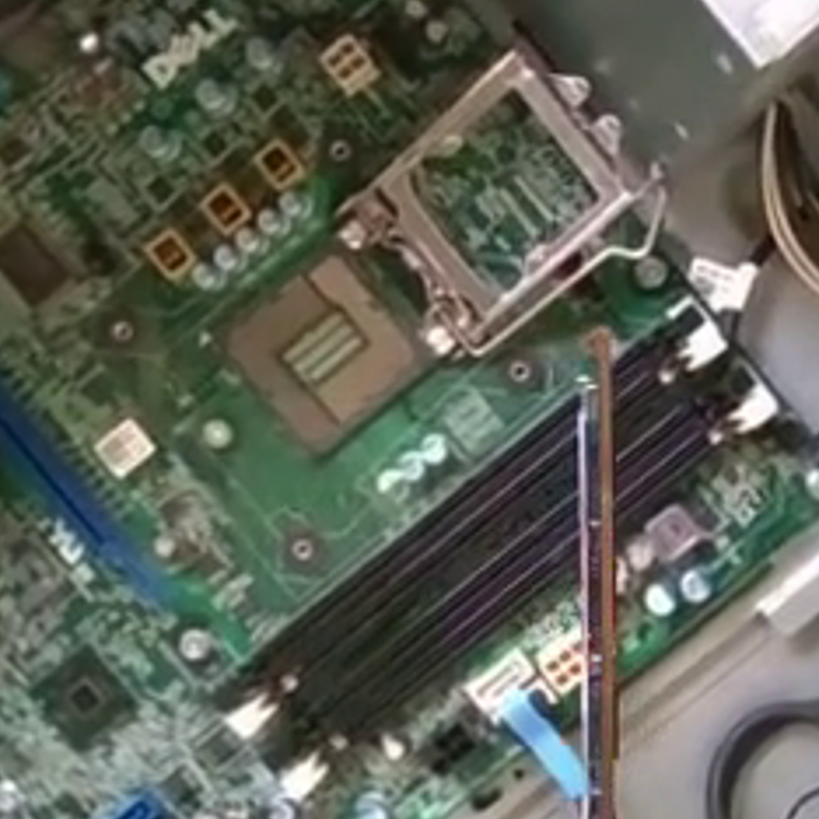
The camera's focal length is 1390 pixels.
What's the actual width across the processor chip @ (320,351)?
Something like 4.0 cm.
